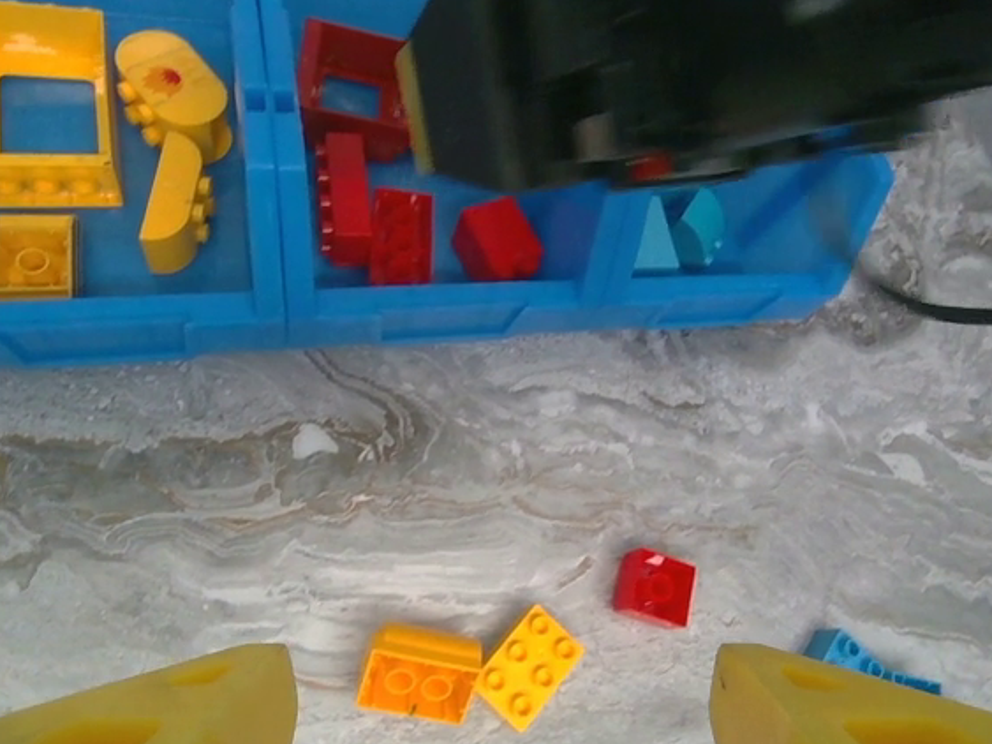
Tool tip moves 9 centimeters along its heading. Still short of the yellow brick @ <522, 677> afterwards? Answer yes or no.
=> yes
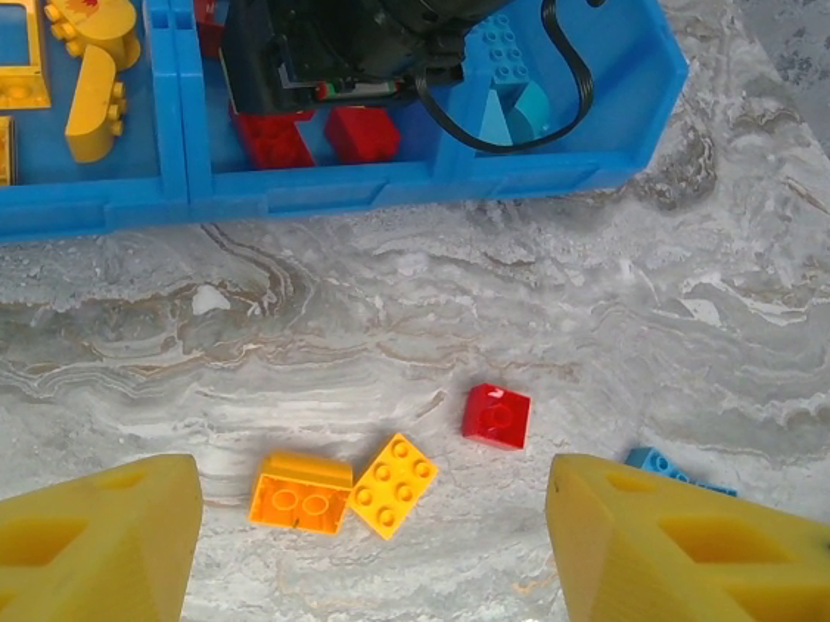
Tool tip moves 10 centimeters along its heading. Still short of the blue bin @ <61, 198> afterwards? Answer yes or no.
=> yes
